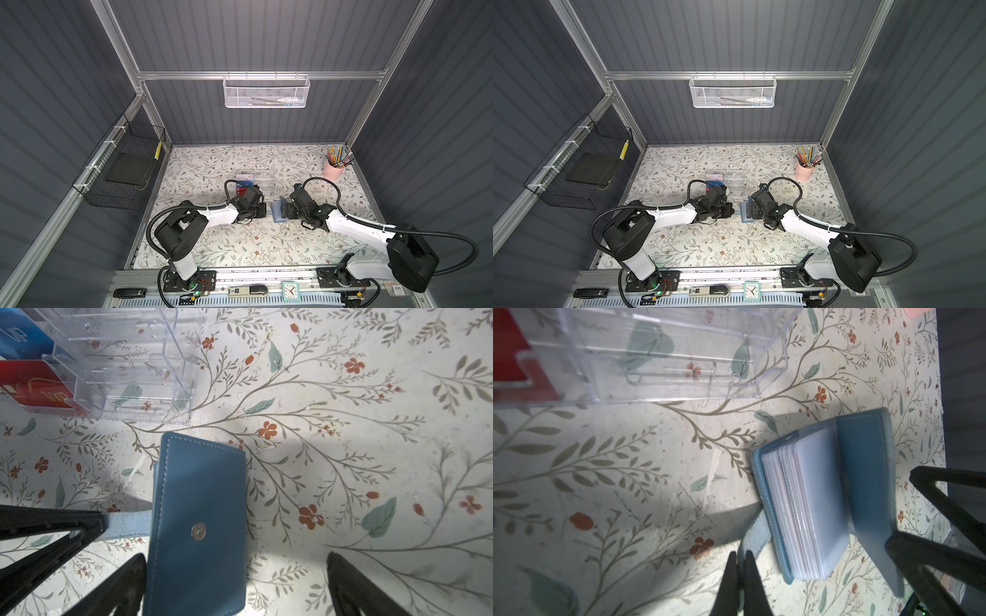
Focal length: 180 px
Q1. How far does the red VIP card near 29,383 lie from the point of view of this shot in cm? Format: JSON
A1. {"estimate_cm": 16.3}

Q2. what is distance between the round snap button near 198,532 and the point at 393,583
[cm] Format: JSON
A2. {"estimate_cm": 14.3}

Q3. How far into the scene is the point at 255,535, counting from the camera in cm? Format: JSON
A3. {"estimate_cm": 15.2}

